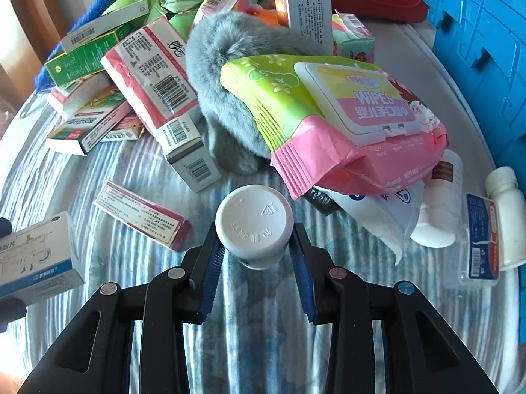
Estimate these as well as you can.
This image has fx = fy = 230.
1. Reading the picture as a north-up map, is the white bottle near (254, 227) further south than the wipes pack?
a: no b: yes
b
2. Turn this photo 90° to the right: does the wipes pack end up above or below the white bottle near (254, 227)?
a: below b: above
a
